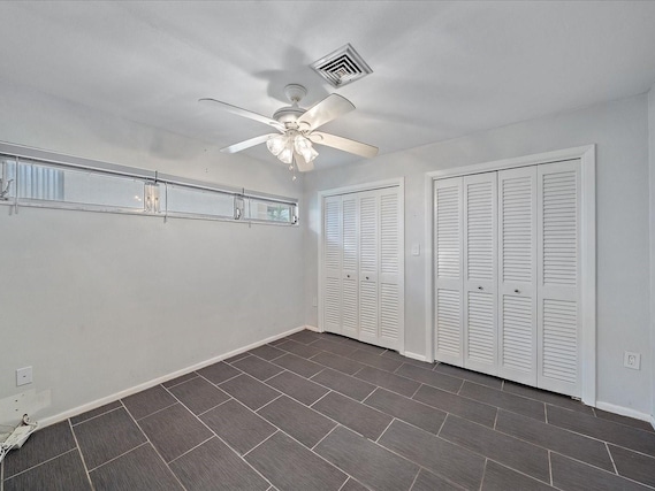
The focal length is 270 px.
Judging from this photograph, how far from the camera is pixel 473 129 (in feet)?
7.73

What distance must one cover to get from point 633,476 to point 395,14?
2642 millimetres

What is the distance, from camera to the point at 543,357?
7.03ft

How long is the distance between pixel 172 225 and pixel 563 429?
344cm

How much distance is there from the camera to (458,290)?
258 cm

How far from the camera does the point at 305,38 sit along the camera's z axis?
4.40 ft

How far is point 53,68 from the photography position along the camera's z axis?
5.46ft

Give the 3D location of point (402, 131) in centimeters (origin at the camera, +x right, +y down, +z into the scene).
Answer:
(70, -105, 243)

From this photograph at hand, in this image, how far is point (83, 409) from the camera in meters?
2.07

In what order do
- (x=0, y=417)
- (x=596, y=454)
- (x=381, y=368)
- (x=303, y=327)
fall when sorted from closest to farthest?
(x=596, y=454) < (x=0, y=417) < (x=381, y=368) < (x=303, y=327)

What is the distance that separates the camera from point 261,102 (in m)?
1.96

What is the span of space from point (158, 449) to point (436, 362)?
2.42 metres

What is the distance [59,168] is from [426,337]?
3.42m

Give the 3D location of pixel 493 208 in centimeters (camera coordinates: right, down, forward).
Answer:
(152, -34, 237)

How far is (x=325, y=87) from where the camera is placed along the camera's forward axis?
5.75 ft

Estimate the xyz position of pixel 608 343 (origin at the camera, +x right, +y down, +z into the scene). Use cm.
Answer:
(207, 72, 187)

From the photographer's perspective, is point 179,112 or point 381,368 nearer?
point 179,112

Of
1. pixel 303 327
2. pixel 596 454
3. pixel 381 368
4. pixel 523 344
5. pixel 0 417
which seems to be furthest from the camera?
pixel 303 327

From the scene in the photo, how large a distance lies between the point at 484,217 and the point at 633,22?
147 centimetres

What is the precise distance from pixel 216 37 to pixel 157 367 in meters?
2.58

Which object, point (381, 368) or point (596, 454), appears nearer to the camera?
point (596, 454)

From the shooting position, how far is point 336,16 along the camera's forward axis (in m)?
1.20

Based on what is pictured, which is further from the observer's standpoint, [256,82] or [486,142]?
[486,142]
